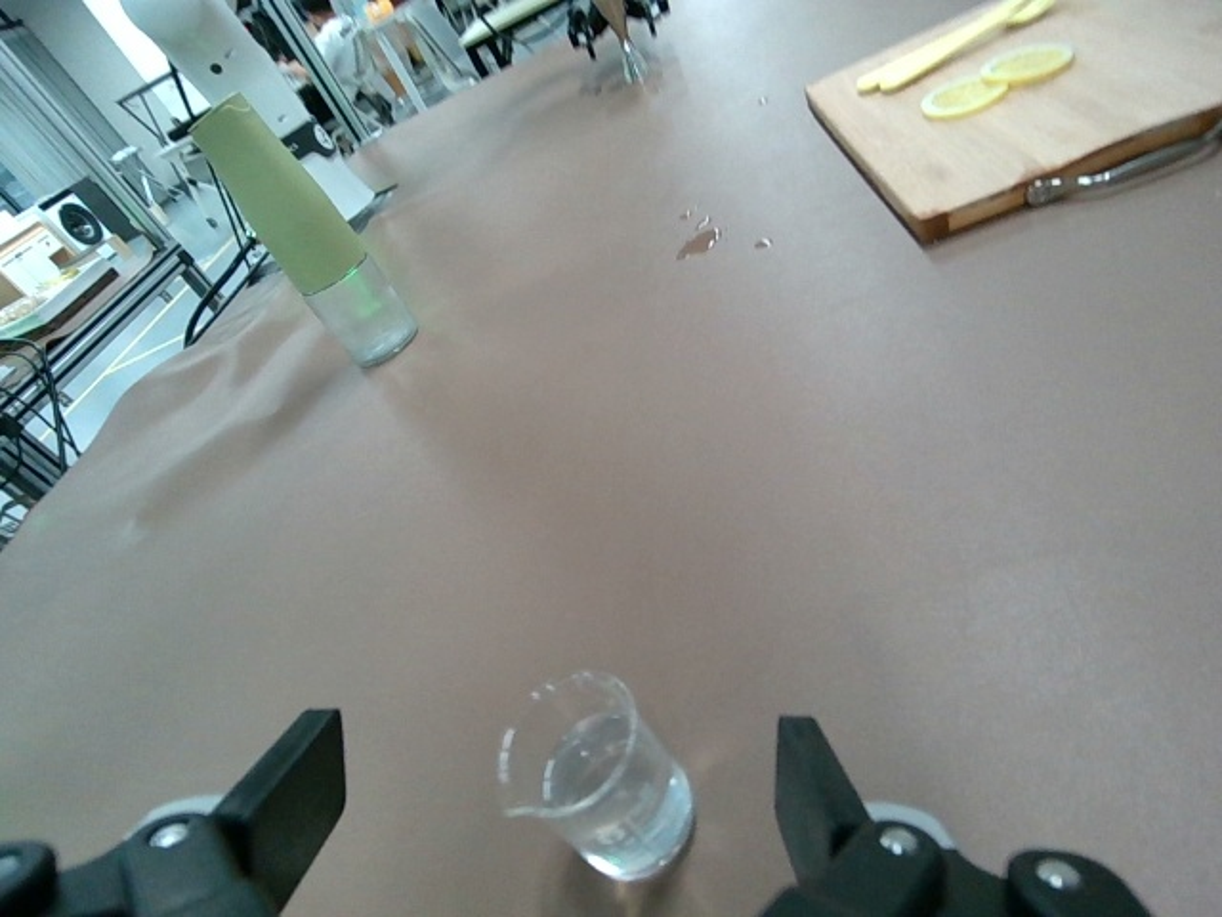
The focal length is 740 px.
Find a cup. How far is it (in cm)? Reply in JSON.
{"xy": [583, 765], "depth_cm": 26.2}
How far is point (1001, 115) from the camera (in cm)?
49.1
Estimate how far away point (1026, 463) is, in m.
0.302
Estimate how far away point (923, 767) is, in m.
0.234
